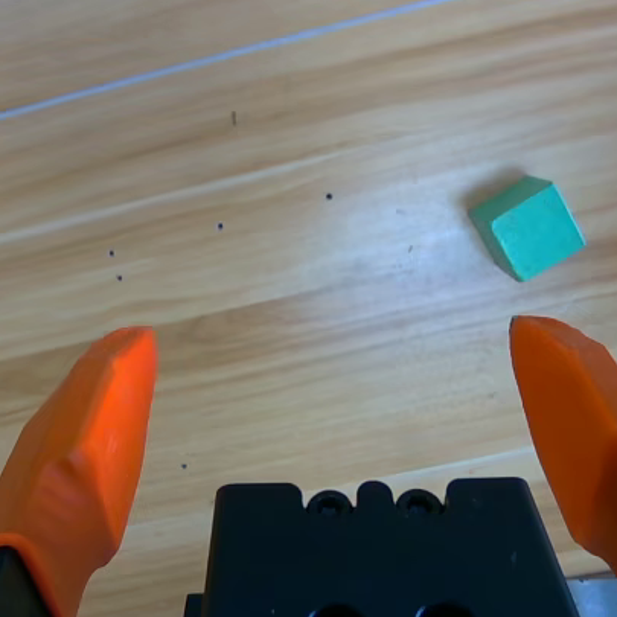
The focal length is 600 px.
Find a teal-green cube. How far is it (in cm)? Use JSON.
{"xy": [527, 226], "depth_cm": 31.8}
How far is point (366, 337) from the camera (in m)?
0.382
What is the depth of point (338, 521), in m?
0.080
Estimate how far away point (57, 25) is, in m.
0.331
